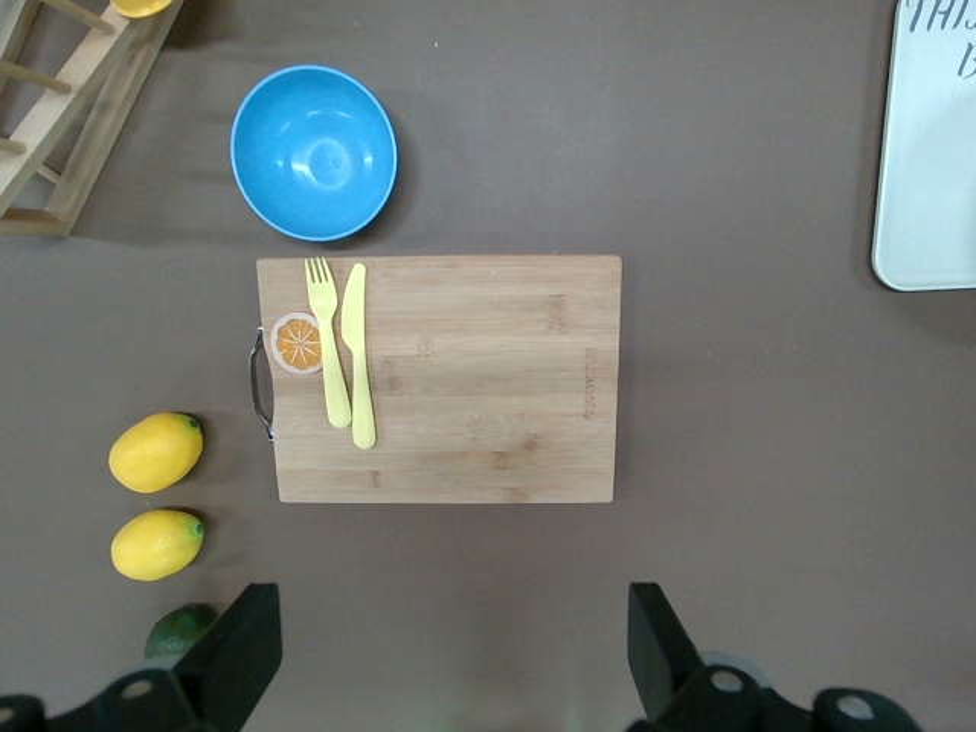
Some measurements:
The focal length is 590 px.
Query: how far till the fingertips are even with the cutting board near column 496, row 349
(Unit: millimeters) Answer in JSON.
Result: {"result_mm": 388}
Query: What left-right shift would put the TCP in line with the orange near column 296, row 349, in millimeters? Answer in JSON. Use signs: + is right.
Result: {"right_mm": -172}
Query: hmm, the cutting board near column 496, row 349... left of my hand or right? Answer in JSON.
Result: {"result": "right"}
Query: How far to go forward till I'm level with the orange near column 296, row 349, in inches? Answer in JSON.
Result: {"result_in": 15.2}
